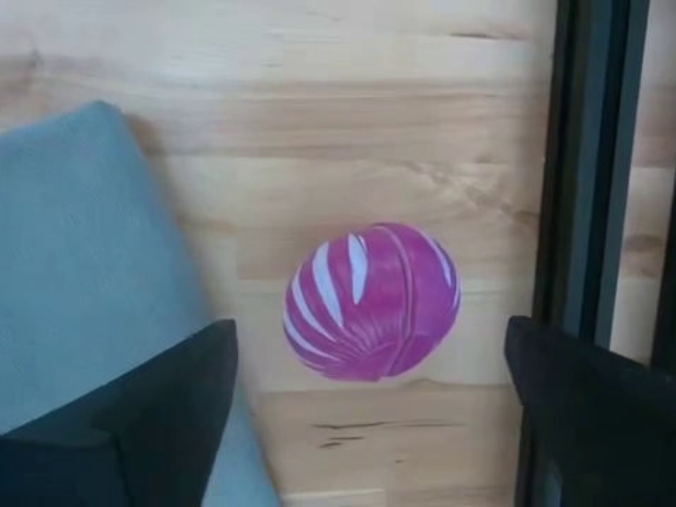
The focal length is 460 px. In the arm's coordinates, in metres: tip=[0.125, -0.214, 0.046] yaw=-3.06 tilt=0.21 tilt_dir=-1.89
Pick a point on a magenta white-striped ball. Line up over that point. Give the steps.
Magenta white-striped ball: at (373, 302)
Spot straight below the gripper: (364, 315)
Error right in the picture ≈ 0.002 m
Error up in the picture ≈ 0.004 m
Picture right, in the arm's axes = (cos(yaw), sin(yaw)) = (cos(-3.06), sin(-3.06)) = (-0.997, -0.082)
Picture up, in the arm's axes = (-sin(yaw), cos(yaw)) = (0.082, -0.997)
Move = error right * picture right + error up * picture up = 0.002 * (-0.997, -0.082) + 0.004 * (0.082, -0.997) = (-0.002, -0.004) m
New position = tip + move = (0.125, -0.214) + (-0.002, -0.004) = (0.123, -0.218) m
Distance to move = sqrt((-0.002)^2 + (-0.004)^2) = 0.004 m
Lined up before moving (within 0.02 m)? 0.004 < 0.02, so yes
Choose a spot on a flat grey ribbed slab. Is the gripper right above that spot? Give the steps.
Flat grey ribbed slab: at (4, 282)
Spot straight below the gripper: (364, 315)
Error right in the picture ≈ -0.104 m
Error up in the picture ≈ 0.006 m
Picture right, in the arm's axes = (cos(yaw), sin(yaw)) = (cos(-3.06), sin(-3.06)) = (-0.997, -0.082)
Picture up, in the arm's axes = (-sin(yaw), cos(yaw)) = (0.082, -0.997)
Move = error right * picture right + error up * picture up = -0.104 * (-0.997, -0.082) + 0.006 * (0.082, -0.997) = (0.104, 0.003) m
New position = tip + move = (0.125, -0.214) + (0.104, 0.003) = (0.229, -0.211) m
Distance to move = sqrt(0.104^2 + 0.003^2) = 0.104 m
Lined up (within 0.02 m)? 0.104 >= 0.02, so no
